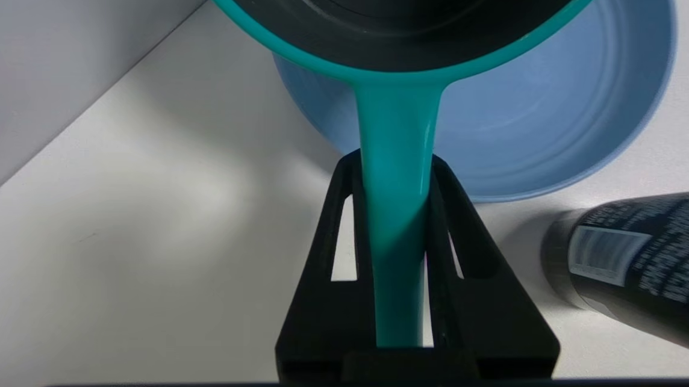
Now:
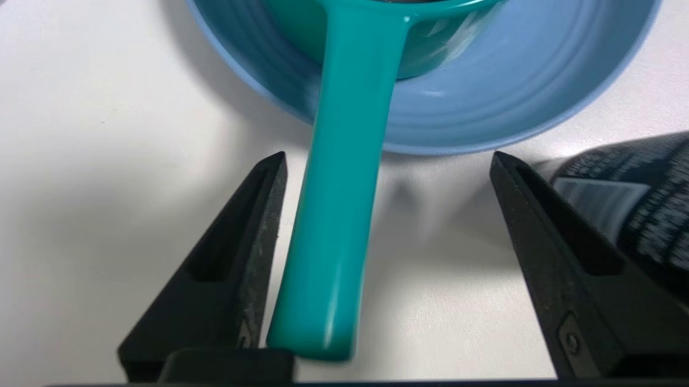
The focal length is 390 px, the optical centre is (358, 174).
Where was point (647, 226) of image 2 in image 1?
[647, 267]
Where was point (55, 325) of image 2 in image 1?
[148, 326]
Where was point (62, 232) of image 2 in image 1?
[160, 249]
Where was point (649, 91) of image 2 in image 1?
[664, 153]
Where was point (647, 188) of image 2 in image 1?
[649, 237]
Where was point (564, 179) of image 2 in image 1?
[584, 226]
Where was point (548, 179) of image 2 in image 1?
[570, 226]
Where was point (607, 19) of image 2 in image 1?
[623, 92]
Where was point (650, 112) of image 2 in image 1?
[665, 172]
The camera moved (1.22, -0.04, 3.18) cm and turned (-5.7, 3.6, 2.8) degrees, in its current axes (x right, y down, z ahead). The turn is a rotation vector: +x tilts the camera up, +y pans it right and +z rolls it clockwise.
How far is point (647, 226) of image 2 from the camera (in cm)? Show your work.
In image 1: (647, 267)
Lens distortion: small
Corrected for the turn = (647, 267) rotated by (5.7, -3.6, -2.8) degrees = (609, 211)
Disparity in x = 609 − 647 = -38 px
Pixels from centre = 609 − 358 = 251 px
Depth = (focal length × move right − pixels from centre × move ahead) / disparity = (390 × 1.22 − 251 × 3.18) / (-38) = (475.8 − 798.18) / (-38) = -322.38 / (-38) = 8.5 cm
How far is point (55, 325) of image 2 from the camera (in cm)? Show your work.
In image 1: (148, 326)
Lens distortion: small
Corrected for the turn = (148, 326) rotated by (5.7, -3.6, -2.8) degrees = (130, 298)
Disparity in x = 130 − 55 = 75 px
Pixels from centre = 130 − 358 = -228 px
Depth = (focal length × move right − pixels from centre × move ahead) / disparity = (390 × 1.22 − (-228) × 3.18) / 75 = (475.8 − (-725.04)) / 75 = 1200.84 / 75 = 16.0 cm
